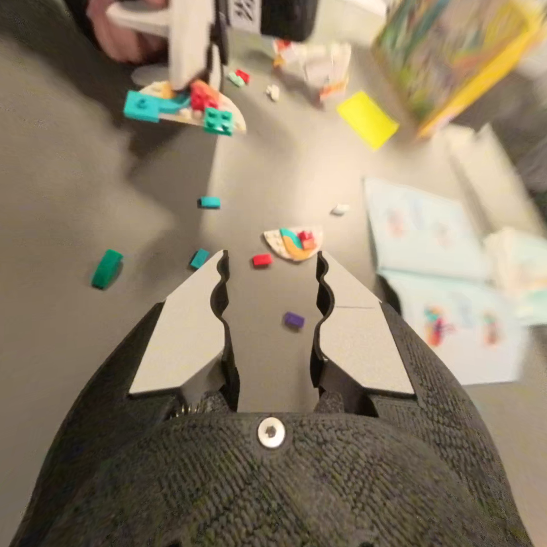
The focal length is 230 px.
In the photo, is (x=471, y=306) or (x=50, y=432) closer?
(x=50, y=432)

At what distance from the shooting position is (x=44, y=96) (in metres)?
0.178

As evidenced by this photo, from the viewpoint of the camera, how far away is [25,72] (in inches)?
7.03

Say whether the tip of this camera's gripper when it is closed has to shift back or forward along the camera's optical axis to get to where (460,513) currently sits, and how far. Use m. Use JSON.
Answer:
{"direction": "back", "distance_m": 0.114}

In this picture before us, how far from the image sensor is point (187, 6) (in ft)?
0.414

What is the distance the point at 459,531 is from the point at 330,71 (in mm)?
373

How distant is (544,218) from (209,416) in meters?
3.209

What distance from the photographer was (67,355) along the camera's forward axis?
5.43 inches

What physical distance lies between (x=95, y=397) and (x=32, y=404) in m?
0.115

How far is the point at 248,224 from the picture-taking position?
8.22 inches

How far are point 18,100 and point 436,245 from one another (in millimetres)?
422

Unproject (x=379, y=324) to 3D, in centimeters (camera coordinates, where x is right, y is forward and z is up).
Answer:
(3.8, 8.2, -1.8)

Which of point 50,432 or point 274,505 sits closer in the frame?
point 274,505

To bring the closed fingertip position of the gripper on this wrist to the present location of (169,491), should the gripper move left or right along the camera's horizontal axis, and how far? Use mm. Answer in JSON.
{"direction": "left", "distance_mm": 19}

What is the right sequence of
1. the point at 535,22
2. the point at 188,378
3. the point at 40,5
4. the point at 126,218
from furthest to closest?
the point at 535,22 → the point at 40,5 → the point at 126,218 → the point at 188,378

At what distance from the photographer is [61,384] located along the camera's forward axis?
133 mm

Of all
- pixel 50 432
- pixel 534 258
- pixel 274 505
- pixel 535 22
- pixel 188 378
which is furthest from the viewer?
pixel 534 258

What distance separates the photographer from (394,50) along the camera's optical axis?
0.370 metres

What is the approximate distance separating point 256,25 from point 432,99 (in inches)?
11.05

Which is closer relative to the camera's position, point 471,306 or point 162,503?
point 162,503

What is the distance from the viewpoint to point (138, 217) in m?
0.177

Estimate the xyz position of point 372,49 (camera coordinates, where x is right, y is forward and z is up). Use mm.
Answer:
(173, 400, 390)

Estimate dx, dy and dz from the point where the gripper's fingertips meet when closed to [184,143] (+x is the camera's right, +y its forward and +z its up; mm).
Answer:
(-81, 58, 106)

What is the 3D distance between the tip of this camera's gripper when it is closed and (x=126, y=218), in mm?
115

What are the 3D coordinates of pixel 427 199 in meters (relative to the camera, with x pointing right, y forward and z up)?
(0.215, 0.320, 0.103)

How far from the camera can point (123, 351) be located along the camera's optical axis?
0.073m

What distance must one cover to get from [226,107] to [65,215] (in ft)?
0.435
